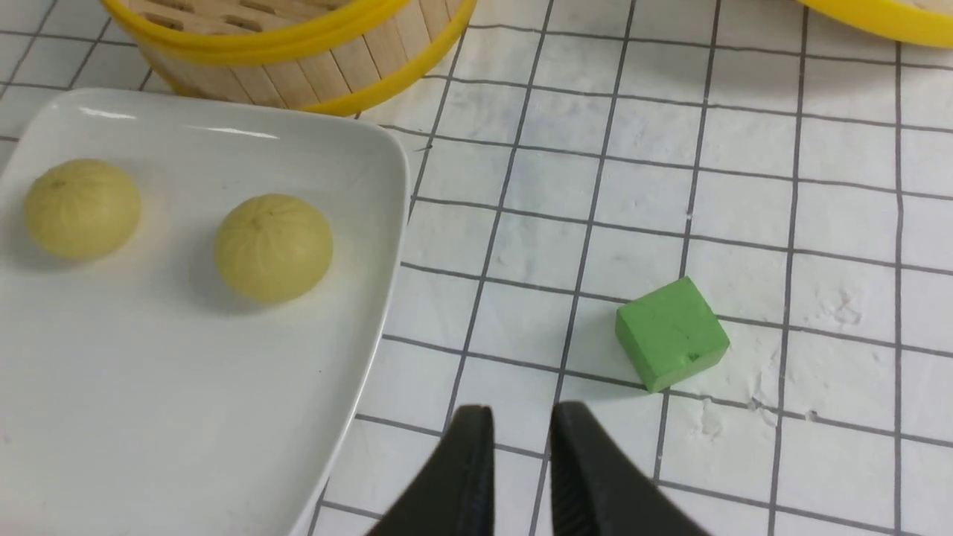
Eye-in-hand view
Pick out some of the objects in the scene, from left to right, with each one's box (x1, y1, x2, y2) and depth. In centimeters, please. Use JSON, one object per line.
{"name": "white tray", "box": [0, 90, 409, 536], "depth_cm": 33.0}
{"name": "yellow potato", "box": [24, 159, 141, 261], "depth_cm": 33.0}
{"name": "yellow bamboo basket", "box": [101, 0, 476, 115], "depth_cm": 35.6}
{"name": "yellow potato", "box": [214, 194, 333, 303], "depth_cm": 31.3}
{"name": "green cube", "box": [616, 277, 730, 393], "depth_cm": 28.2}

